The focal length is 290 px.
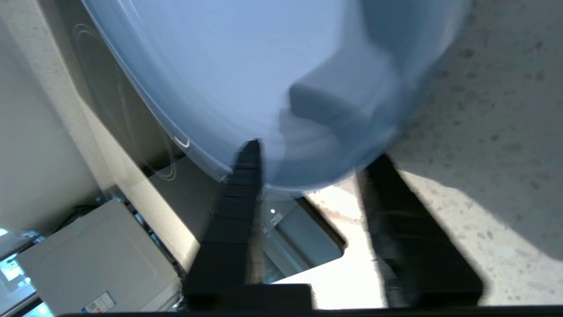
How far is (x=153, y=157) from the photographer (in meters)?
0.394

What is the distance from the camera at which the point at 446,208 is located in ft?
0.400

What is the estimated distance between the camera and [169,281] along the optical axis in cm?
88.8

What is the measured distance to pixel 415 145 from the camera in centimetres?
11.8

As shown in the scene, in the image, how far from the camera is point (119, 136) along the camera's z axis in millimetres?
462

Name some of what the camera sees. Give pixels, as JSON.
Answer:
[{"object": "speckled countertop", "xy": [483, 110]}, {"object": "light-blue plate", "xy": [246, 66]}]

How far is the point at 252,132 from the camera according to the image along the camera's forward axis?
181 millimetres

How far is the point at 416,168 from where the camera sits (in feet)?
0.402

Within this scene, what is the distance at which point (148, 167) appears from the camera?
43.3 centimetres
